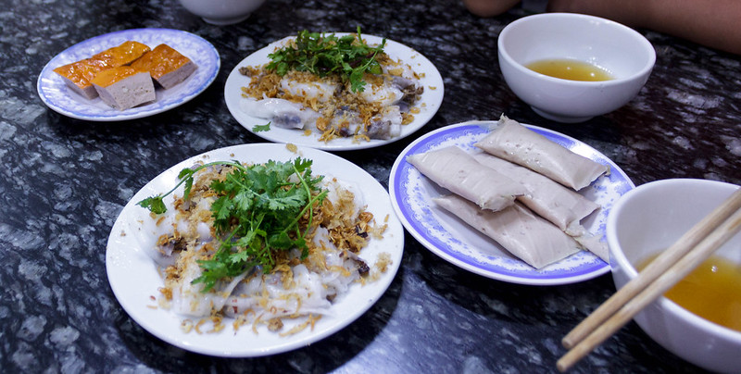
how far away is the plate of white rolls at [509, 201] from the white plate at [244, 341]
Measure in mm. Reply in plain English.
As the crow flies, the white plate at [244, 341] to the plate of white rolls at [509, 201] is 200 millimetres.
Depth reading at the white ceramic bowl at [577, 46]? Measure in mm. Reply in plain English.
The camera sees the white ceramic bowl at [577, 46] at a depth of 626 millimetres.
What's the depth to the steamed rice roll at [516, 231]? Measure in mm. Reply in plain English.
The depth at the steamed rice roll at [516, 231] is 442 millimetres.
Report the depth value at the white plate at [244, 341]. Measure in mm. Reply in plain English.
The depth of the white plate at [244, 341] is 383 millimetres.
